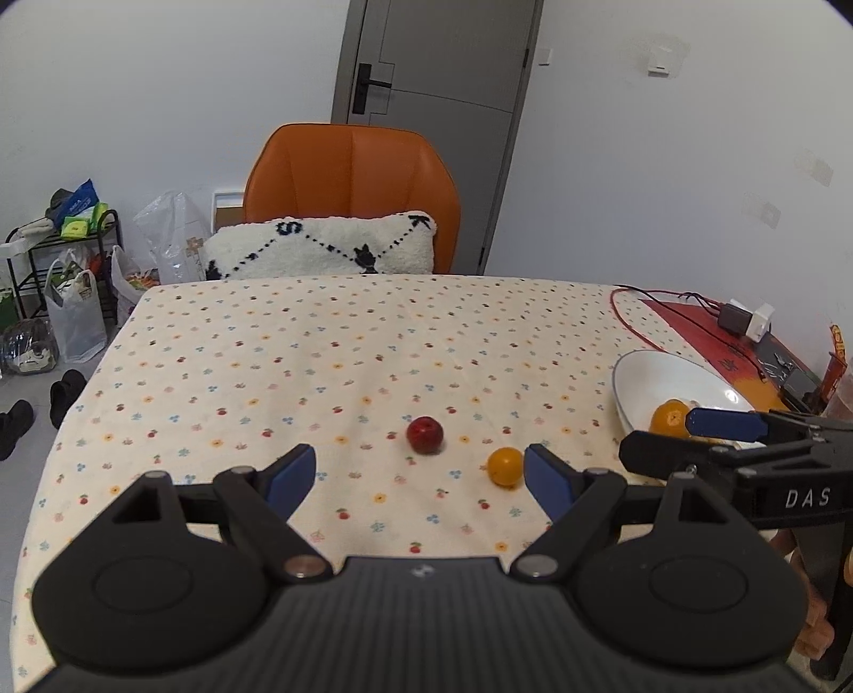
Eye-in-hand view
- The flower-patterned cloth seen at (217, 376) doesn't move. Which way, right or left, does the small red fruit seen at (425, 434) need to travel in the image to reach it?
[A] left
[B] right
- [A] left
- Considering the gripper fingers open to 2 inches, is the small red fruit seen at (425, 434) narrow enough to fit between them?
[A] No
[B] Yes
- [B] Yes
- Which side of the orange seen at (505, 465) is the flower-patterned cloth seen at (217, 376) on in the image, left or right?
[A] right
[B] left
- [B] left
